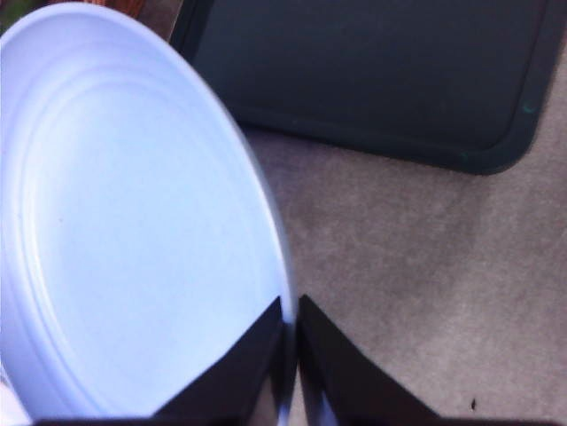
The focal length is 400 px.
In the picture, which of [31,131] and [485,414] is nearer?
[31,131]

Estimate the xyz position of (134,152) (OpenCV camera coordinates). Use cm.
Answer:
(-6.1, -2.3, 15.7)

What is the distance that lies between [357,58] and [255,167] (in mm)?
190

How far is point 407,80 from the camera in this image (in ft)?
0.822

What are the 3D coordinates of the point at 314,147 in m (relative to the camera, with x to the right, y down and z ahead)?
(0.016, -0.043, 0.269)

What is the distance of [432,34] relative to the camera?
25.0 centimetres

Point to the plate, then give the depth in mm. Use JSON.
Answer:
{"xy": [116, 223], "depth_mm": 175}

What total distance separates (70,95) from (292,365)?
5.46 inches

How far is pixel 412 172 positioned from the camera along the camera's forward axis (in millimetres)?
242

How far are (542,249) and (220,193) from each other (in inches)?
6.89

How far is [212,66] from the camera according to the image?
310mm

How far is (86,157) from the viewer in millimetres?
175

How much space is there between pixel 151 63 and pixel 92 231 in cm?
9.0

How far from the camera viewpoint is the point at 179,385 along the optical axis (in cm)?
15.5

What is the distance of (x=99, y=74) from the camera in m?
0.150

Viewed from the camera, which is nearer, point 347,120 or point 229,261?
point 229,261

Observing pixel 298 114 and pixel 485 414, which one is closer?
pixel 485 414

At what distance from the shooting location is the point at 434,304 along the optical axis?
0.225 m
